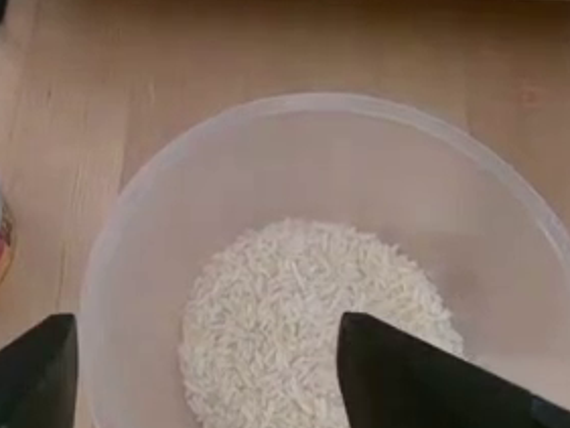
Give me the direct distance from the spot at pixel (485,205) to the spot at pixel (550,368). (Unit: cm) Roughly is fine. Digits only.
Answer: 6
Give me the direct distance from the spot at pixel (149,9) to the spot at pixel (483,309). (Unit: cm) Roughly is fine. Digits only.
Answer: 18
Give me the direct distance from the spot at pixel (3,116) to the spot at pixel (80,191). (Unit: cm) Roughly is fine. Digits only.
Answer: 5
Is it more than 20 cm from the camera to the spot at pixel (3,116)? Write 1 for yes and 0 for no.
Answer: 1
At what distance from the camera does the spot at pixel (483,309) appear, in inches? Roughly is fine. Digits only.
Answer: 10
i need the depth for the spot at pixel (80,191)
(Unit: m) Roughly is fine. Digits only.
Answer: 0.26
